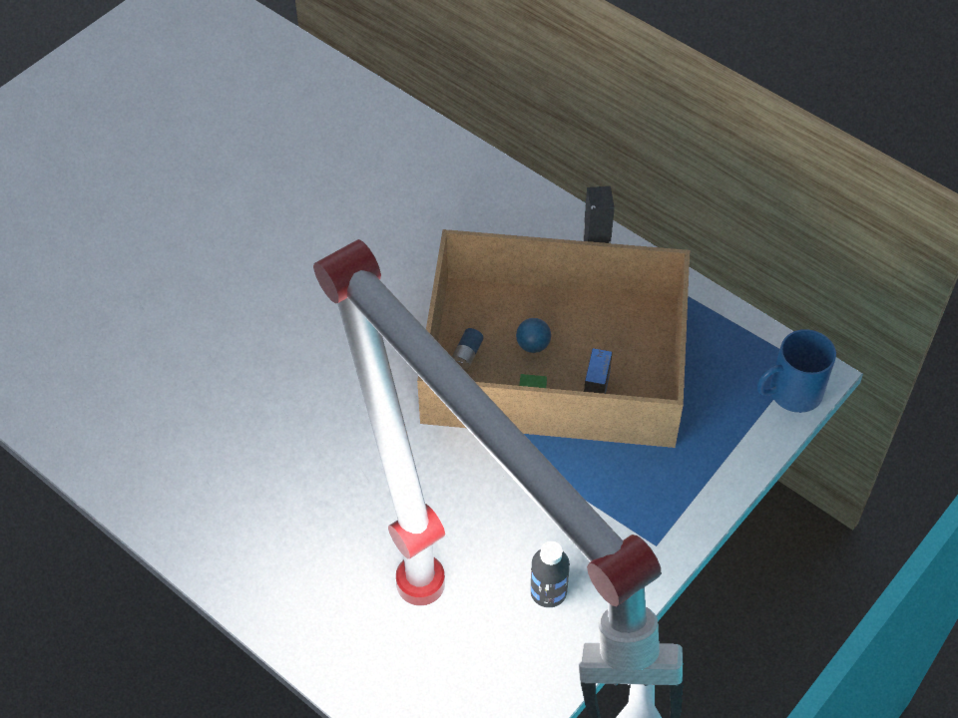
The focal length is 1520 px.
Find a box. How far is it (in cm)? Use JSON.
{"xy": [598, 371], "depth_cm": 237.2}
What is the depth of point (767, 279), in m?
2.924
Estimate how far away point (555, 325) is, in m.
2.504
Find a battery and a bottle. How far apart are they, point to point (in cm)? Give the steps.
Battery: at (467, 347), depth ≈ 243.9 cm
Bottle: at (549, 575), depth ≈ 213.9 cm
Difference across the image ≈ 34.4 cm
Depth difference = 243.9 - 213.9 = 30.0 cm
Straight-line distance = √(difference across the image² + depth difference²) = √(34.4² + 30.0²) = 45.6 cm
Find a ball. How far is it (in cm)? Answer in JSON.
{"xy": [533, 335], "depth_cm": 242.9}
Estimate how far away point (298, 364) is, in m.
2.465
